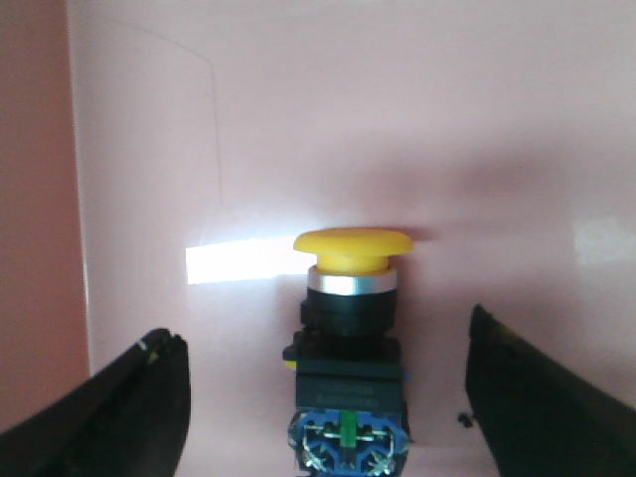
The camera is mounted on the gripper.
Q: Find the button. Give the pixel, then the depth in millimetres.
A: (348, 348), 154 mm
Q: The point at (409, 279) — depth, in millimetres?
A: Approximately 181 mm.
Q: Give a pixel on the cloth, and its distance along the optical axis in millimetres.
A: I can't find the cloth in this picture.
